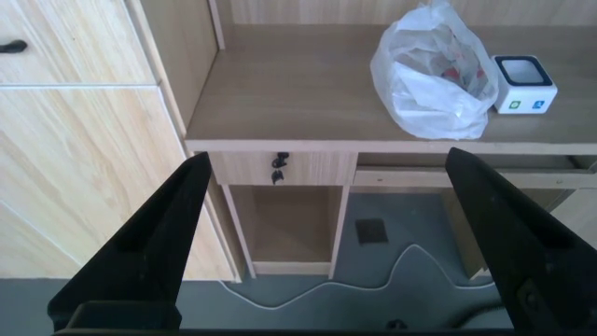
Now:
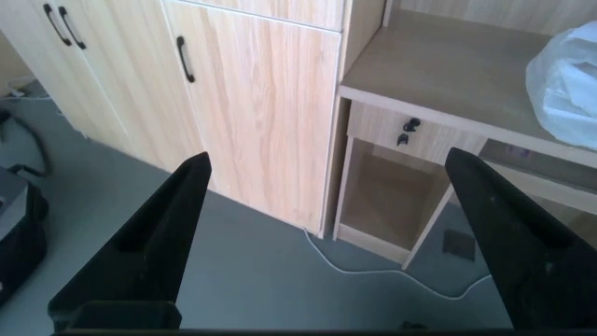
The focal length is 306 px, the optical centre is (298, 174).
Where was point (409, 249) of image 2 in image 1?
[330, 260]
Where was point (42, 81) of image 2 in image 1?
out of view
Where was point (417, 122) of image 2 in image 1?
[285, 155]
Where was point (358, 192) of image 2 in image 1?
[262, 220]
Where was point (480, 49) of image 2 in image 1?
[325, 52]
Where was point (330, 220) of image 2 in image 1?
[241, 264]
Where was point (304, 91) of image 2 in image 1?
[146, 156]
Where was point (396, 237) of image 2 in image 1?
[313, 253]
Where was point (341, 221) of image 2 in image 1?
[253, 260]
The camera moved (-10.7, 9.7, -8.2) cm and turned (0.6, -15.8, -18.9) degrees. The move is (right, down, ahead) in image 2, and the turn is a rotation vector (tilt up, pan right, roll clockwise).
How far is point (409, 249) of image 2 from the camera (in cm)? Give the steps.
In image 1: (330, 260)
Lens distortion: small
Without the rotation = (330, 260) rotated by (-0.6, 15.8, 18.9) degrees = (386, 289)
Shift in y = 289 - 249 = 40 px
Pixels from centre = 289 - 174 = 115 px
Depth = (focal length × move down - pixels from centre × move ahead) / shift = (306 × 9.7 - 115 × (-8.2)) / 40 = (2968.2 - (-943)) / 40 = 3911.2 / 40 = 97.8 cm
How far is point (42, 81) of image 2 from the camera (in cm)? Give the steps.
In image 1: out of view, so can't triangulate
Estimated depth ≈ 115.1 cm
